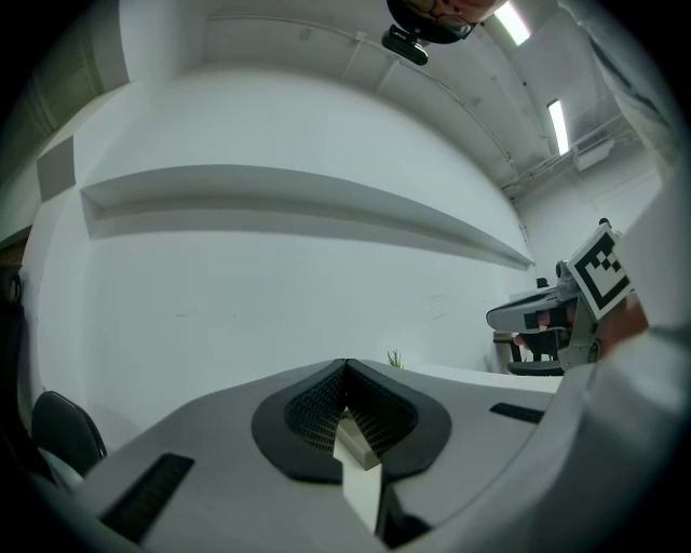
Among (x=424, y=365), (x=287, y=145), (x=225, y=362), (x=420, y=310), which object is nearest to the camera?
(x=225, y=362)

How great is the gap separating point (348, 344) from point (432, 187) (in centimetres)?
93.3

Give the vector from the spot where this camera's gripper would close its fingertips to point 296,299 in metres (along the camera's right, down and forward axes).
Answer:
(-0.172, 0.023, 0.429)

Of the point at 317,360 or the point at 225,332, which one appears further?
the point at 317,360

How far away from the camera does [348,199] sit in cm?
65.3

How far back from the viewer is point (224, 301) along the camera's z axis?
447 millimetres

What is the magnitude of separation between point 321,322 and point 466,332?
0.931m

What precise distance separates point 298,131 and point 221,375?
37.10 inches

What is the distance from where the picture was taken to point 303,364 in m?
0.490

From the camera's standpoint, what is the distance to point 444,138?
1.432m

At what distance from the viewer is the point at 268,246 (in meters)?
0.549

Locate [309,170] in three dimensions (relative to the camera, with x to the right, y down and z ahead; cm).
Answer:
(-12.2, -37.2, 49.7)

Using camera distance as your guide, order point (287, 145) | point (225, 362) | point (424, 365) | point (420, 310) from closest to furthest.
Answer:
point (225, 362) → point (287, 145) → point (424, 365) → point (420, 310)

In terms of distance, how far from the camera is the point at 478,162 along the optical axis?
76.31 inches

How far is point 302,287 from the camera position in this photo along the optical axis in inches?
22.00

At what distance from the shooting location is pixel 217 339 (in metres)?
0.409

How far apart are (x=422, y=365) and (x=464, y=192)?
1.290 m

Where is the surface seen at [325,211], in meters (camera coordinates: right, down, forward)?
(-0.084, -0.292, 0.681)

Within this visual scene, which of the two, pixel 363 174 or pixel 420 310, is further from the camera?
pixel 420 310

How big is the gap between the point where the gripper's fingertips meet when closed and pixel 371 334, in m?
0.539

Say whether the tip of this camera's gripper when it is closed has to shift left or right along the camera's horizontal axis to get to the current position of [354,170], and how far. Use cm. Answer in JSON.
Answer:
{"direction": "right", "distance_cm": 3.2}

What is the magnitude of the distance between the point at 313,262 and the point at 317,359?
343 mm

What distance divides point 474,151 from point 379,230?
2.744m

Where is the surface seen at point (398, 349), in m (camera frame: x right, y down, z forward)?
(0.231, 0.307, 0.641)

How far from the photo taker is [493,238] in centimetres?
110.2

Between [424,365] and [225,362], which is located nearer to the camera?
[225,362]

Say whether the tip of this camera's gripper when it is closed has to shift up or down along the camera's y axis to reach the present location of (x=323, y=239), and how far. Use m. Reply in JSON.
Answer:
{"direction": "up", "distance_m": 0.208}
